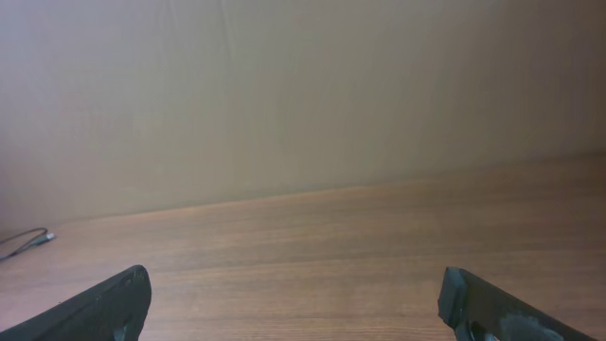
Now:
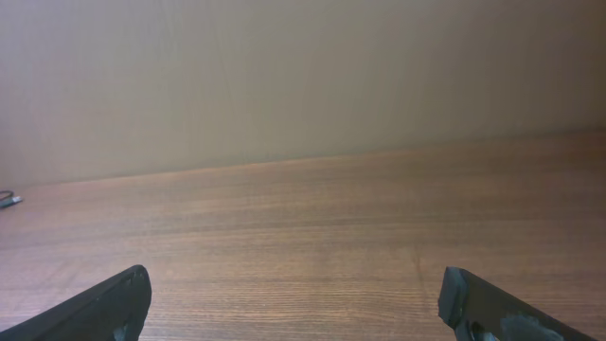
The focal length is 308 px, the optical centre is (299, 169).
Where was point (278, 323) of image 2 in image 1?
out of view
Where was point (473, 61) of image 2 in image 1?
[486, 89]
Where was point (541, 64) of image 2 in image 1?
[555, 90]
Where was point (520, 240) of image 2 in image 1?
[548, 271]
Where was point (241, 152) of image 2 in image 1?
[261, 186]
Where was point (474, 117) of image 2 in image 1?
[491, 144]
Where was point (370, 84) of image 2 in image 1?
[384, 116]
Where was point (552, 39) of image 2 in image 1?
[564, 65]
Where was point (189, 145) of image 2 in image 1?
[211, 180]
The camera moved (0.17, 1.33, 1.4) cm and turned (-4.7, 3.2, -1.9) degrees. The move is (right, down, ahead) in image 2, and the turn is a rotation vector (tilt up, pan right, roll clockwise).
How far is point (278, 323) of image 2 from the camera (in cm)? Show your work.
In image 1: out of view, so can't triangulate
Estimated depth ≈ 29.6 cm
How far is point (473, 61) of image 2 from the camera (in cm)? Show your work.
In image 1: (486, 89)
Lens distortion: small
Without the rotation = (486, 89) rotated by (4.7, -3.2, 1.9) degrees = (470, 70)
Disparity in y = 70 − 61 = 9 px, too small to triangulate
Estimated depth ≈ 52.6 cm
